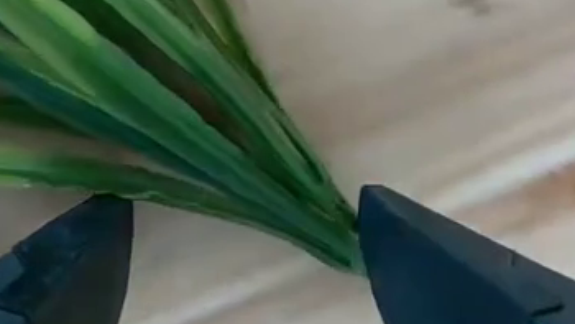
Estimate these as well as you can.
**Camera-to-gathered stems at (308, 206) range? Use a full sentence. Answer 'N/A' if you can't see it.**
The gathered stems at (308, 206) are at a depth of 11.3 cm.

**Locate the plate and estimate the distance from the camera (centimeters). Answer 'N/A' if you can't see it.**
N/A

**Distance, the surface at (73, 153) to the surface at (38, 157)? Reply in plain English.**
Straight-line distance, the surface at (73, 153) to the surface at (38, 157): 0.9 cm.

**Tell me the distance from the viewpoint to the surface at (40, 127). Use a full sentence.**
The surface at (40, 127) appears at a camera distance of 9.5 cm.

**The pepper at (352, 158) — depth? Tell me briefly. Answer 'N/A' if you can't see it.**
N/A

